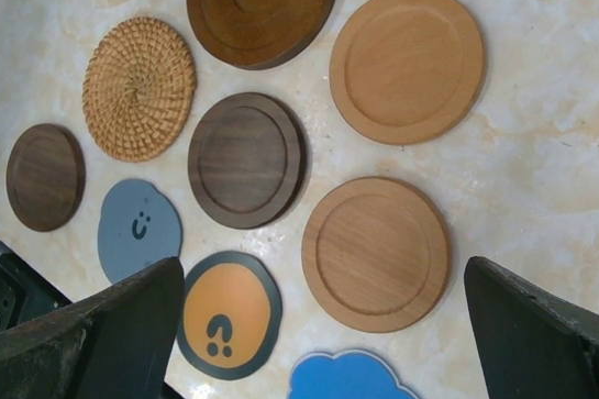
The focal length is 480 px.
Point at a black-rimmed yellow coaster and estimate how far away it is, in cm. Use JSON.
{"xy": [231, 316], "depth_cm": 31.9}
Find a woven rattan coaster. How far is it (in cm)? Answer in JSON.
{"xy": [140, 81], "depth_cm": 34.9}
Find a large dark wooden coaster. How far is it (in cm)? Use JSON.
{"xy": [247, 142], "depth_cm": 31.0}
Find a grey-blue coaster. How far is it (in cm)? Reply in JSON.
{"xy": [140, 233], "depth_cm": 35.1}
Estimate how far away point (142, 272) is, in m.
0.123
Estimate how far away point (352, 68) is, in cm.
28.3
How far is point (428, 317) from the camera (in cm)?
26.8
